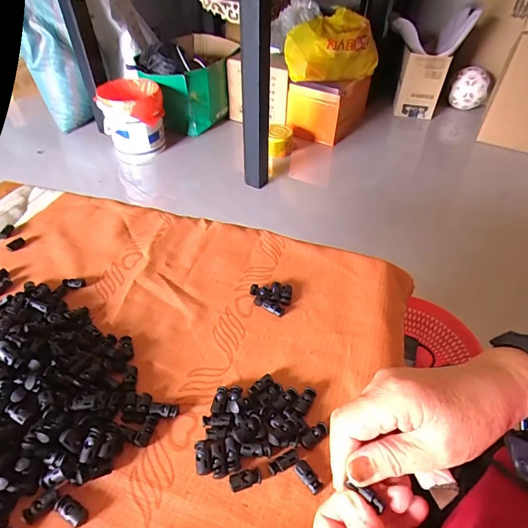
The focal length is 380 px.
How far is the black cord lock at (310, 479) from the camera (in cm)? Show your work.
Edge pixels: (297, 462), (320, 492)
True span ≈ 3.2 cm
Apparent span = √((320 - 297)² + (492 - 462)²) = 38 px
Distance from the camera = focal length × true span / apparent span = 380 × 3.2 / 38 = 32.0 cm
